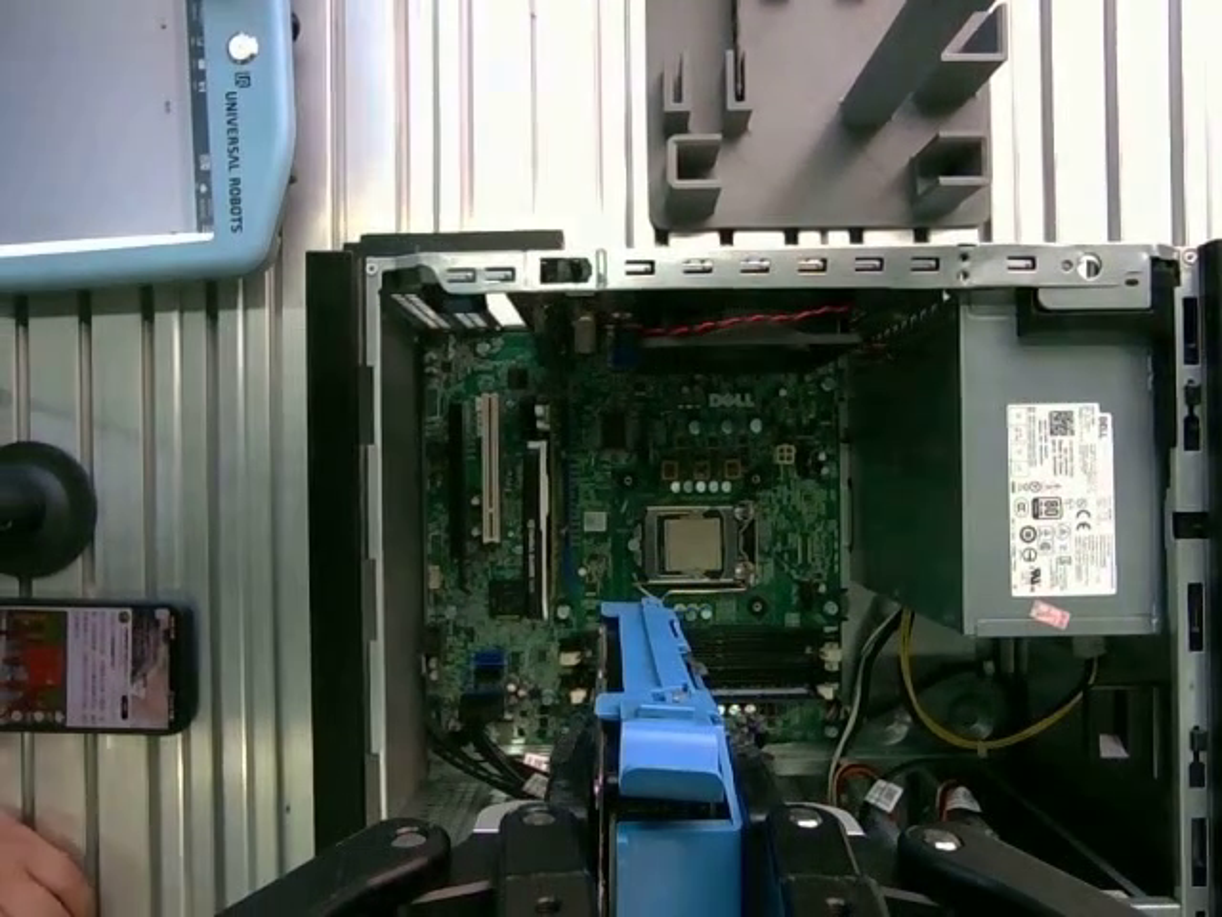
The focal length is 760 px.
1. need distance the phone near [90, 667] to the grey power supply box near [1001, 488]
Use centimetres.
51 centimetres
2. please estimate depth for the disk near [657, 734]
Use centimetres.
13 centimetres
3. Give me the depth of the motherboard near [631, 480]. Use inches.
17 inches
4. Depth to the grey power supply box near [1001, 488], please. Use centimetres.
30 centimetres
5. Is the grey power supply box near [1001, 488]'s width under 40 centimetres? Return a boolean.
true
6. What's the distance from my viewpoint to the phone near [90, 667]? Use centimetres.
45 centimetres
